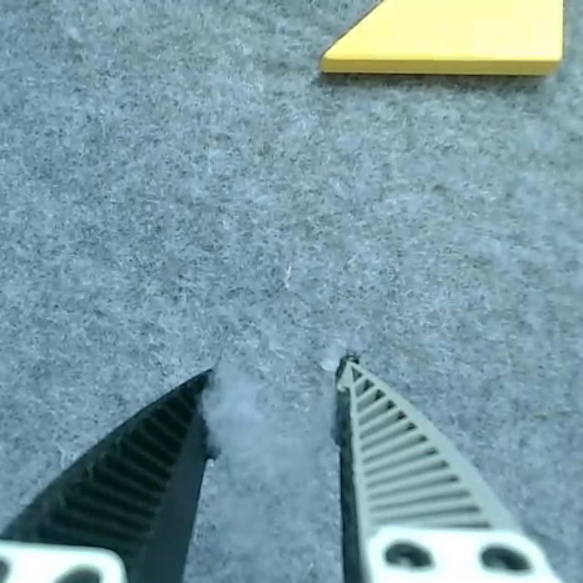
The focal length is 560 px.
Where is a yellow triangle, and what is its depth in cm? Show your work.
Location: (455, 31)
Edges: (340, 38), (563, 38)
Apparent span = 563 - 340 = 223 px
Physical span ~ 6.3 cm
Depth = focal length * physical span / apparent span = 560 * 6.3 / 223 = 15.8 cm
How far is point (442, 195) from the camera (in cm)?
16.8
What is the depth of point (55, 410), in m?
0.173
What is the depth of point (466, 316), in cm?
16.3
